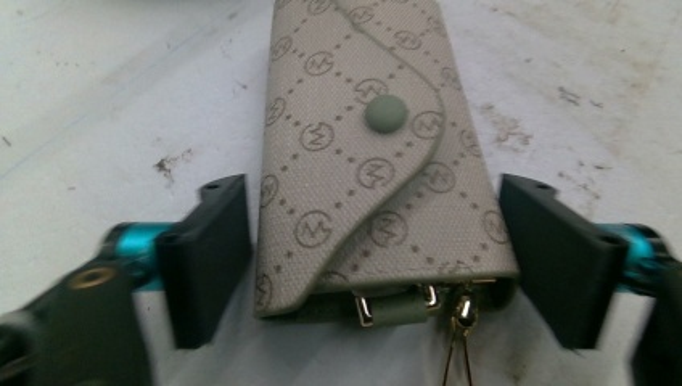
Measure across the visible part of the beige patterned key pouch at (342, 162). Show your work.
True span ≈ 5.7 cm
Edge pixels: (264, 162), (483, 162)
Span in the image = 483 - 264 = 219 px
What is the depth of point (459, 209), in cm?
8.2
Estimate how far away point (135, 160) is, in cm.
11.6
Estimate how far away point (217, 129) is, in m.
0.122
